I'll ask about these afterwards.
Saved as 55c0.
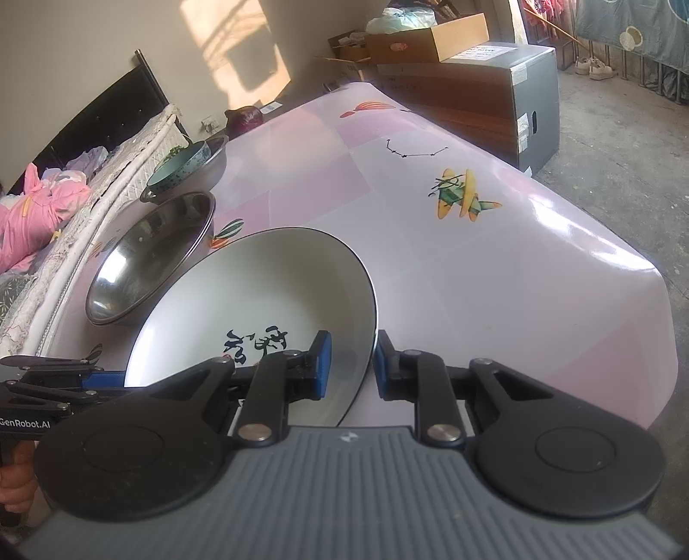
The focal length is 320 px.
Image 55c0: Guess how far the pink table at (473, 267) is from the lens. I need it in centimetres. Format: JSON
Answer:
{"answer_cm": 19.3}
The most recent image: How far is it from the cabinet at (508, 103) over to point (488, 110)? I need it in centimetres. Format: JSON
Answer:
{"answer_cm": 8.4}
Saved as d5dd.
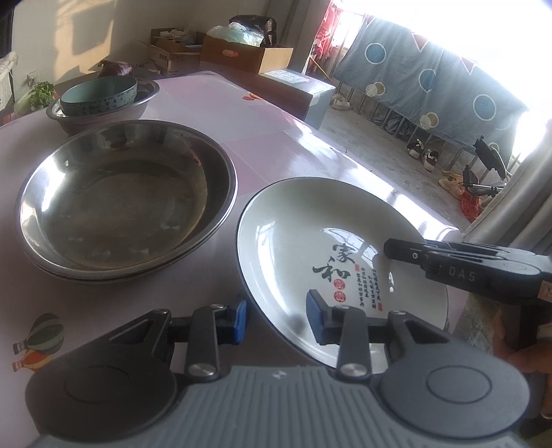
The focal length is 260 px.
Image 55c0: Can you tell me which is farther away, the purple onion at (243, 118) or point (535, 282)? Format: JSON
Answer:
{"answer": "purple onion at (243, 118)"}
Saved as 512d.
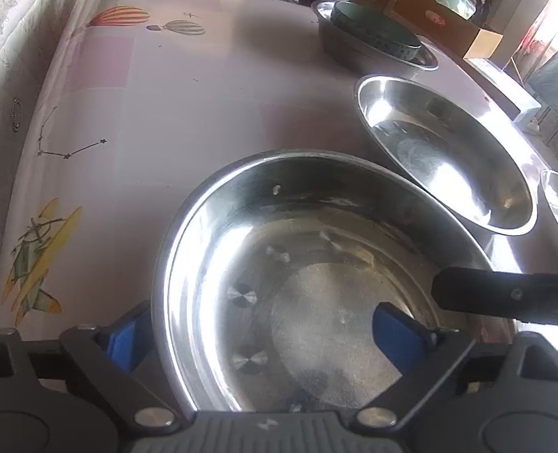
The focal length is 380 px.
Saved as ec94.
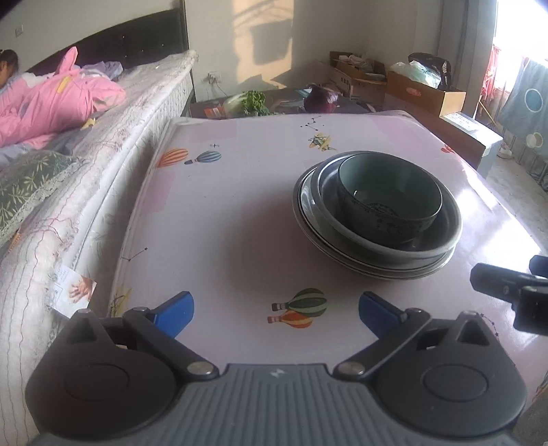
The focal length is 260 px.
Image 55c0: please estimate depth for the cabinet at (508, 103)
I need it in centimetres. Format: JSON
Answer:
{"answer_cm": 73.0}
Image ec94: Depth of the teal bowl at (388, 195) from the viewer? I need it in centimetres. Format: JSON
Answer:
{"answer_cm": 28.2}
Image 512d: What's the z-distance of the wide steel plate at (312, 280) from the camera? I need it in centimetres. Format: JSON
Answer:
{"answer_cm": 18.7}
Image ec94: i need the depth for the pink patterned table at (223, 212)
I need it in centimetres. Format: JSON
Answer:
{"answer_cm": 32.0}
